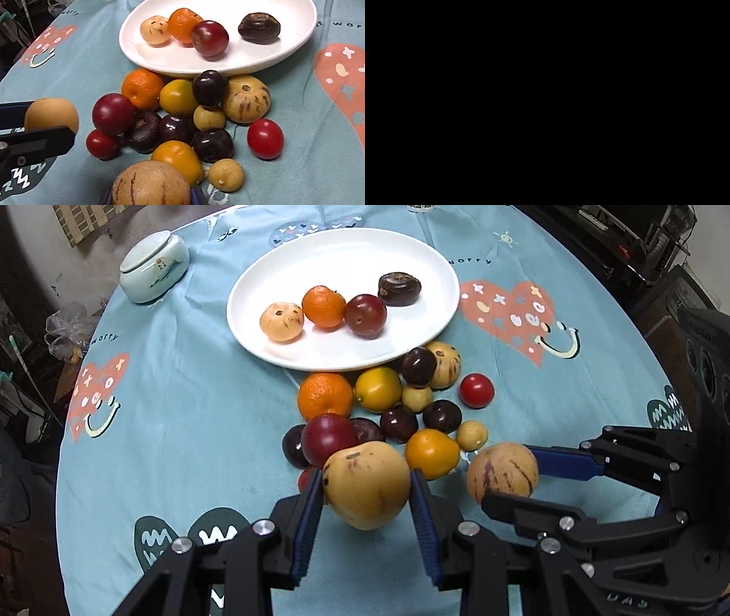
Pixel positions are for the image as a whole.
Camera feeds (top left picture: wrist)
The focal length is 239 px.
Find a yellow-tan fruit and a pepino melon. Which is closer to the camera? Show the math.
Yellow-tan fruit: pixel (52, 115), depth ≈ 13.3 cm
Pepino melon: pixel (151, 196), depth ≈ 10.3 cm
Compare the depths: 10.3 < 13.3
Answer: pepino melon
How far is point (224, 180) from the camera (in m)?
0.165
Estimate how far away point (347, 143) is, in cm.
15.3
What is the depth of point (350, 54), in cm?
18.6
